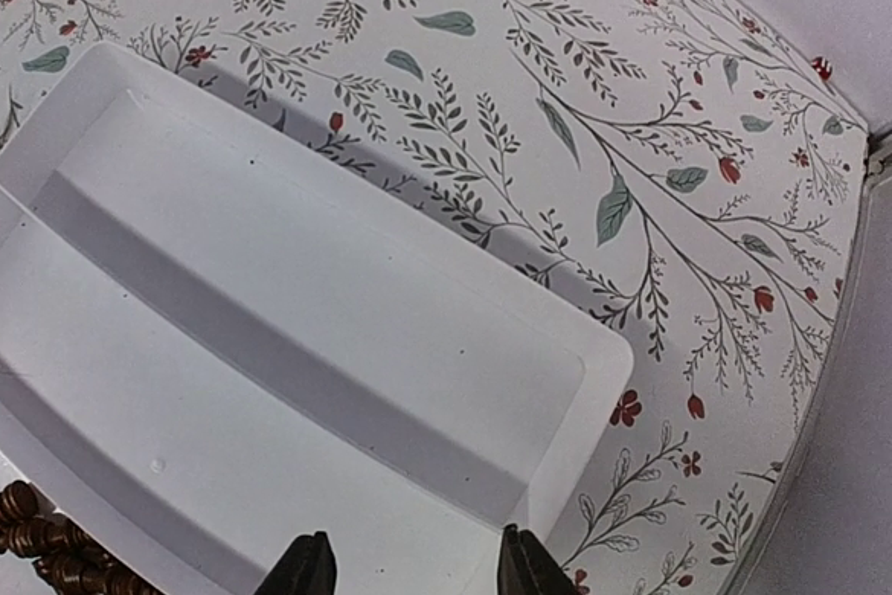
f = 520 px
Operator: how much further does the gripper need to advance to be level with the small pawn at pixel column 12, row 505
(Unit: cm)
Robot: 4.2 centimeters.
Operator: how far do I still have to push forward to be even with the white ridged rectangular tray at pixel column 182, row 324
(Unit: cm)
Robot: 11.1 centimeters.
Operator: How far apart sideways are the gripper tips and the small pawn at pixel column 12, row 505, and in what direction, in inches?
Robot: 6.3 inches to the left.
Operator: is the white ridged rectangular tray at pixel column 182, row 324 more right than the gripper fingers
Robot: No.
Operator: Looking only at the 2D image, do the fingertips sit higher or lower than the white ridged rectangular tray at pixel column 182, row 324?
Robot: Lower.
